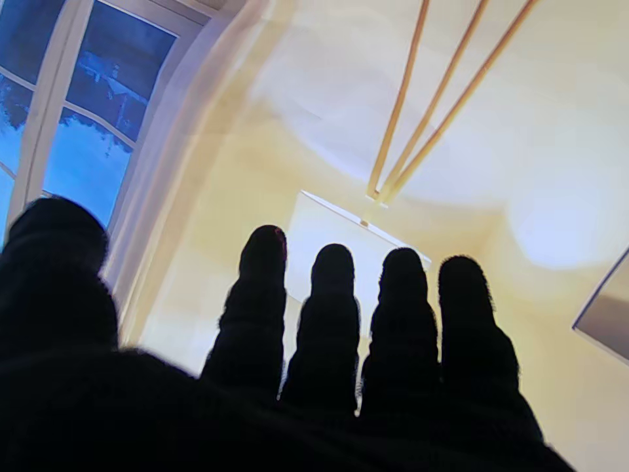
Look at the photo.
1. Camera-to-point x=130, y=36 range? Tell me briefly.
Looks like 65.2 centimeters.
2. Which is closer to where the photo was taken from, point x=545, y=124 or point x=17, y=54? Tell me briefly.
Closer: point x=545, y=124
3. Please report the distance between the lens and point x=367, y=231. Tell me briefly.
Roughly 58.0 centimeters.
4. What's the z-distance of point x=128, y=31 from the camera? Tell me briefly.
65.1 centimeters from the camera.
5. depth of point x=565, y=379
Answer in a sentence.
Point x=565, y=379 sits about 50.1 centimeters away.
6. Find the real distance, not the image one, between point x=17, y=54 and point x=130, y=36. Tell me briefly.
Roughly 31.4 centimeters.
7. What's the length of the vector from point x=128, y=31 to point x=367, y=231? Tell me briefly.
About 57.8 centimeters apart.
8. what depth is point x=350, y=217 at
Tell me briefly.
58.7 centimeters or so.
